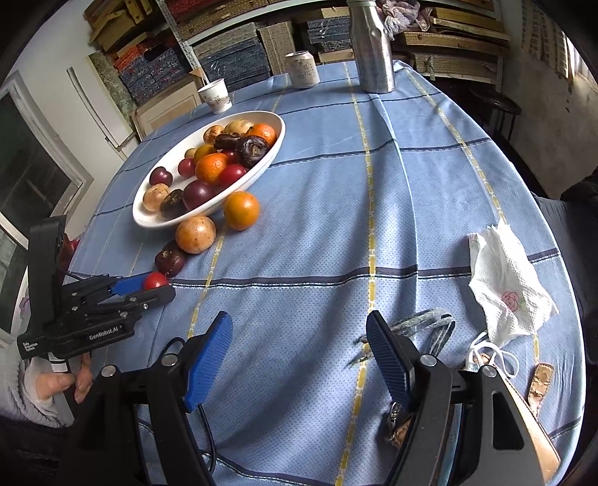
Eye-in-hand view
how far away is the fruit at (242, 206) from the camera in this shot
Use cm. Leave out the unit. 21.1
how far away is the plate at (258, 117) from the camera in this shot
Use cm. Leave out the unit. 32.1
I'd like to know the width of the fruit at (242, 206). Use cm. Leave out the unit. 3.6
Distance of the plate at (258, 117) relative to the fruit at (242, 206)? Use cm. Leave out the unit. 20.9
